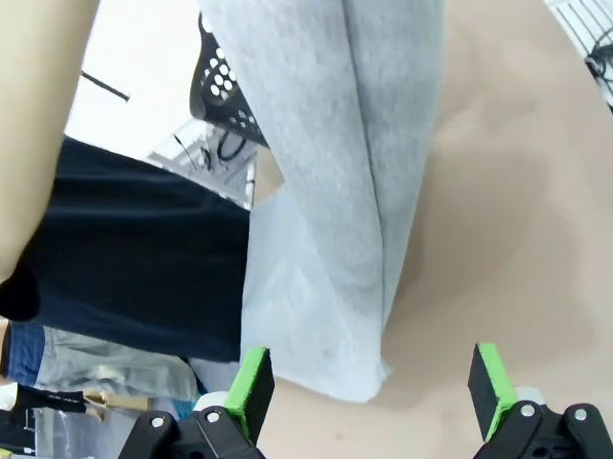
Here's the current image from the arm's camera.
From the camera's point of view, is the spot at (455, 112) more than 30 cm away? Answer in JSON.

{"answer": true}

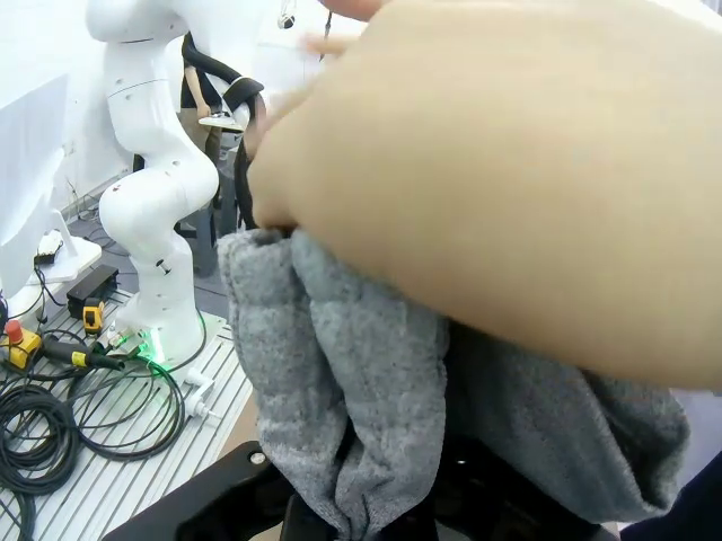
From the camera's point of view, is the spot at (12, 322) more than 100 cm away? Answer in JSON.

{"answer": false}

